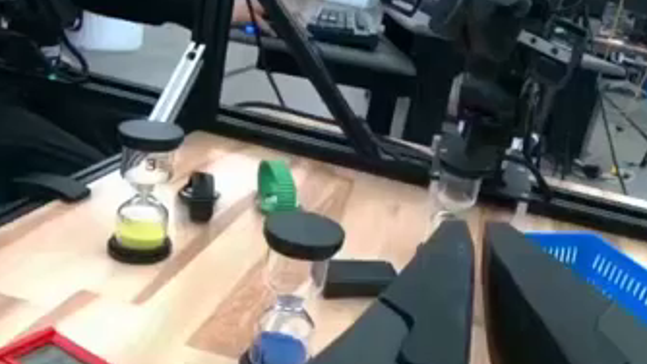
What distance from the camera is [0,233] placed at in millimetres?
511

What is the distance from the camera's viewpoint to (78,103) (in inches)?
33.26

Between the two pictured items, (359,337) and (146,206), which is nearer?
(359,337)

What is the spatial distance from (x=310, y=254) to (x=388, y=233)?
27.3cm

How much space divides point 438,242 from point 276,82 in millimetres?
929

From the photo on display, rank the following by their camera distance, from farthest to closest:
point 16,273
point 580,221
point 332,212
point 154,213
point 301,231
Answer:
point 580,221 > point 332,212 > point 154,213 > point 16,273 > point 301,231

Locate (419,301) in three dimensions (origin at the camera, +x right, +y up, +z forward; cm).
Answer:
(1.2, -1.4, 7.5)

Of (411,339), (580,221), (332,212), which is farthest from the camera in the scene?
(580,221)

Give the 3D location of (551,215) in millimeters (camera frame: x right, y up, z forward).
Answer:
(276, -41, 736)

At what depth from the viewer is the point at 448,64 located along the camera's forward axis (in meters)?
1.189

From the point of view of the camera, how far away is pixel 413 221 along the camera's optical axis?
0.662 metres

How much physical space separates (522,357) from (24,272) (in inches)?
17.79

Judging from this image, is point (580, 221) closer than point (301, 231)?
No

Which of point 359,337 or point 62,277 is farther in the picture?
point 62,277

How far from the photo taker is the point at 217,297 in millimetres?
474

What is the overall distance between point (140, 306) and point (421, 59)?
0.883 meters

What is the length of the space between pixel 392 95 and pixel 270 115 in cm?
43.8

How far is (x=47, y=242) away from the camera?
1.668 feet

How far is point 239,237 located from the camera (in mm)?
567

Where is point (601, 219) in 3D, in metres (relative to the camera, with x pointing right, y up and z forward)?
(0.338, -0.047, 0.729)

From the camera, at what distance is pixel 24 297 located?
439mm

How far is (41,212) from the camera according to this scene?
553 mm

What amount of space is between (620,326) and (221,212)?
557 mm
